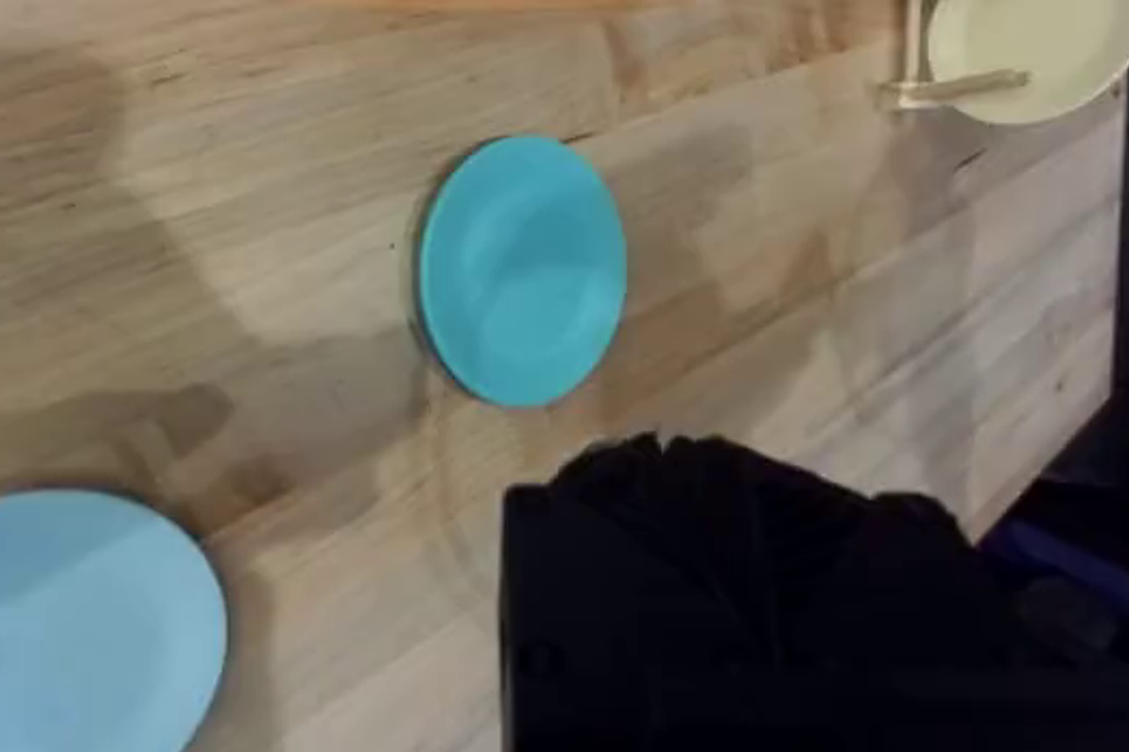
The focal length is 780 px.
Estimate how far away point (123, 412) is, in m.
0.254
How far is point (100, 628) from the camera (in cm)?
25.4
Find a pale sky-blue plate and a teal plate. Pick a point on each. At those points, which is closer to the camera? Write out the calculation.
Pale sky-blue plate: pixel (16, 641), depth ≈ 24.0 cm
Teal plate: pixel (522, 270), depth ≈ 34.2 cm
Compare the depths: 24.0 < 34.2
Closer: pale sky-blue plate
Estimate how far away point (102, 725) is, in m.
0.259
